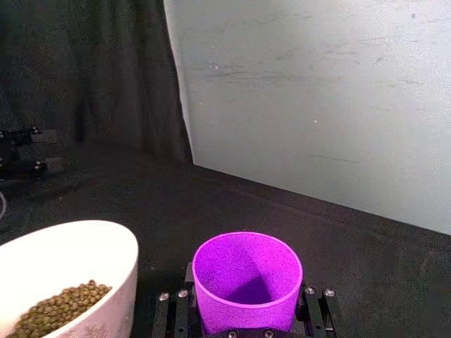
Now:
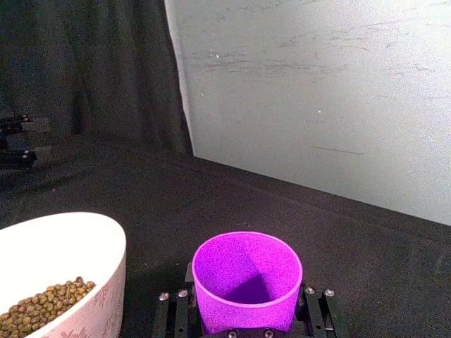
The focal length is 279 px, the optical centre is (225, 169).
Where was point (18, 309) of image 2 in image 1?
[37, 310]
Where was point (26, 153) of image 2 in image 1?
[38, 164]
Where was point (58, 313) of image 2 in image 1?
[74, 313]
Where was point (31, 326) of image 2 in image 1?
[50, 325]
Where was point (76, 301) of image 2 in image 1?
[90, 302]
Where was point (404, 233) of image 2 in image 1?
[394, 238]
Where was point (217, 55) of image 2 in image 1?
[216, 67]
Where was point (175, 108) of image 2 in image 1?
[176, 117]
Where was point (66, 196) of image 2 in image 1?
[73, 204]
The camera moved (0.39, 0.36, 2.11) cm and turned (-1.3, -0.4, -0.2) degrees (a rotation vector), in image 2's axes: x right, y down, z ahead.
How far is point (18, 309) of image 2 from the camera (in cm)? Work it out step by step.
Same point in image 1: (37, 310)
Lens distortion: small
Corrected for the turn = (37, 310) rotated by (1.3, 0.4, 0.2) degrees = (41, 301)
Disparity in x = 41 - 18 = 23 px
Pixels from centre = 41 - 225 = -184 px
Depth = (focal length × move right - pixels from centre × move ahead) / disparity = (279 × 0.39 - (-184) × 2.11) / 23 = (108.81 - (-388.24)) / 23 = 497.05 / 23 = 21.6 cm
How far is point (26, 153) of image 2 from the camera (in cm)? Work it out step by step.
Same point in image 1: (38, 164)
Lens distortion: small
Corrected for the turn = (38, 164) rotated by (1.3, 0.4, 0.2) degrees = (41, 157)
Disparity in x = 41 - 26 = 15 px
Pixels from centre = 41 - 225 = -184 px
Depth = (focal length × move right - pixels from centre × move ahead) / disparity = (279 × 0.39 - (-184) × 2.11) / 15 = (108.81 - (-388.24)) / 15 = 497.05 / 15 = 33.1 cm
